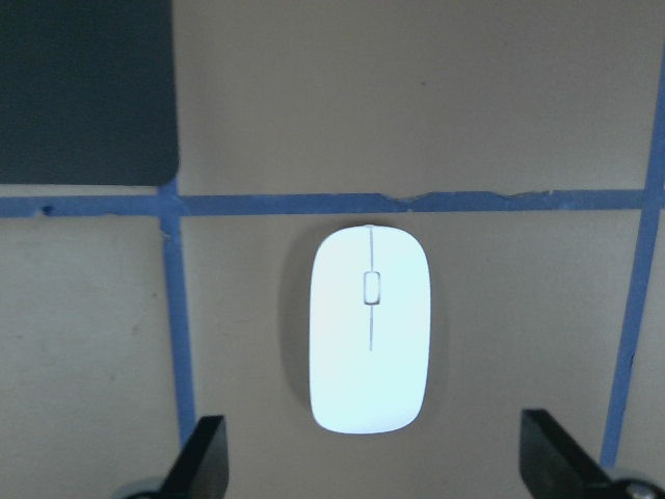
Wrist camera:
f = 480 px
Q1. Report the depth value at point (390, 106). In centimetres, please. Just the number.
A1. 22.1

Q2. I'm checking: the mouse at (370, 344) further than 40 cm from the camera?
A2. no

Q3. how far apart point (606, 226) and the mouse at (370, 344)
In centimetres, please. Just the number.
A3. 13.3

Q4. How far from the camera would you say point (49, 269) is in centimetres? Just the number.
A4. 23.5

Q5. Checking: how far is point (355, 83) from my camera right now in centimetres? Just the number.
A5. 21.8

